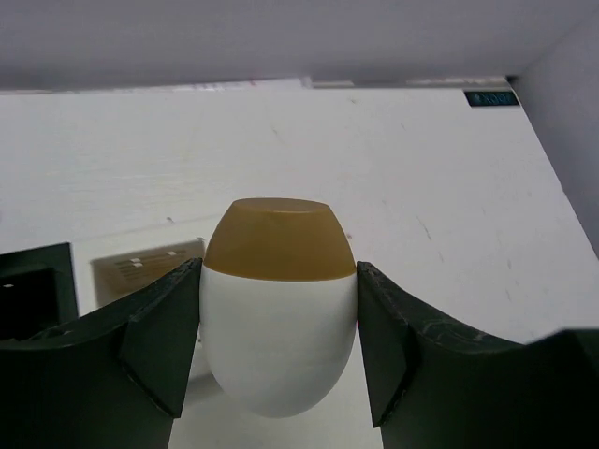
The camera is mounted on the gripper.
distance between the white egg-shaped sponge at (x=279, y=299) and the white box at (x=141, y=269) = 18.8 cm.
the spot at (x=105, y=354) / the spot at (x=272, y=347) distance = 6.0 cm.
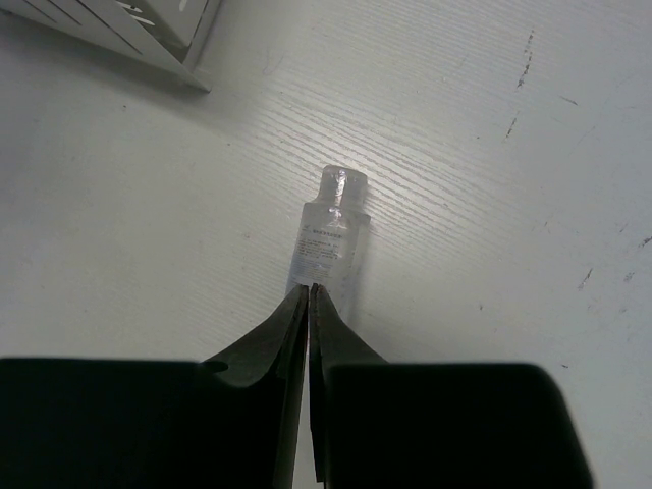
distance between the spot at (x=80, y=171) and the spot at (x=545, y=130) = 31.7 cm.
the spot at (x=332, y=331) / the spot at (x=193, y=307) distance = 20.0 cm.
